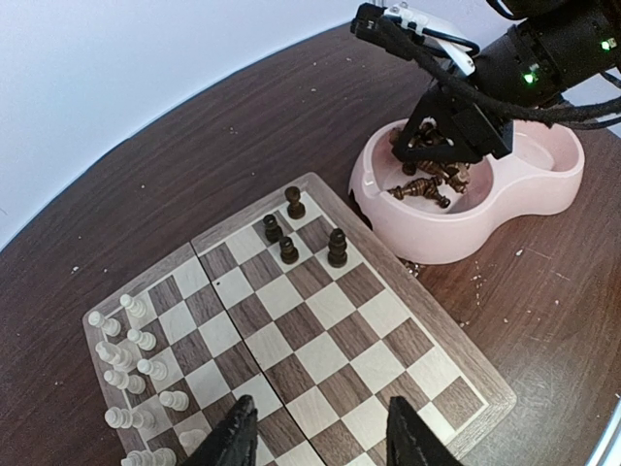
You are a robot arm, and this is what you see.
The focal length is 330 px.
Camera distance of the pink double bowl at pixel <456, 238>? It's about 26.9 centimetres away.
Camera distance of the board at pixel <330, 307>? It's about 25.5 centimetres away.
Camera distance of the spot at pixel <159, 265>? It's about 28.8 centimetres away.
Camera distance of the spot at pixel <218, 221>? It's about 34.0 centimetres away.
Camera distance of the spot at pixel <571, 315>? It's about 24.8 centimetres away.
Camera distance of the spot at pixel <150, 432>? It's about 20.9 centimetres away.
